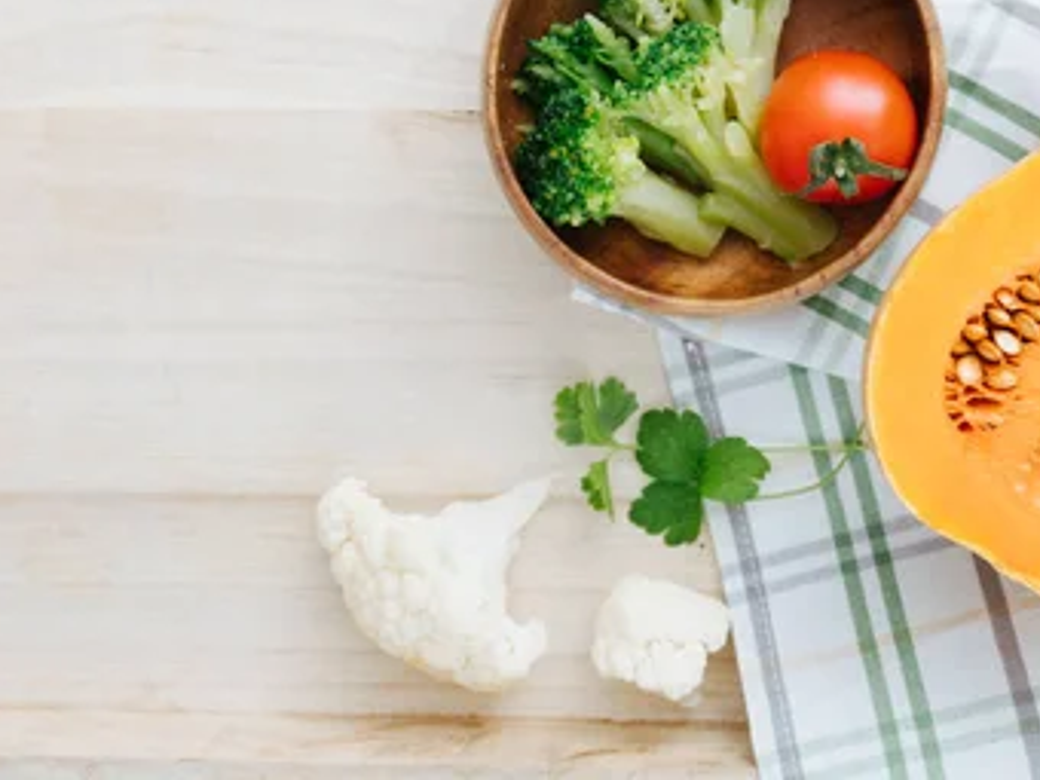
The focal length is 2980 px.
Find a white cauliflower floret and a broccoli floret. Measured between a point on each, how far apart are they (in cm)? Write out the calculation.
White cauliflower floret: pixel (435, 582), depth ≈ 74.1 cm
Broccoli floret: pixel (717, 142), depth ≈ 74.0 cm
Difference in the image plane ≈ 13.0 cm
Depth difference = 74.1 - 74.0 = 0.1 cm
Distance = √(difference in the image plane² + depth difference²) = √(13.0² + 0.1²) = 13.0 cm
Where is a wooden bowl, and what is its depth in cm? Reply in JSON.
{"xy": [821, 16], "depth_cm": 75.8}
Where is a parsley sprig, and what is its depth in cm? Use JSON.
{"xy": [671, 460], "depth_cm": 75.0}
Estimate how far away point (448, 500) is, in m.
0.768
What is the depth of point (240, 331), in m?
0.770
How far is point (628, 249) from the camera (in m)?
0.754
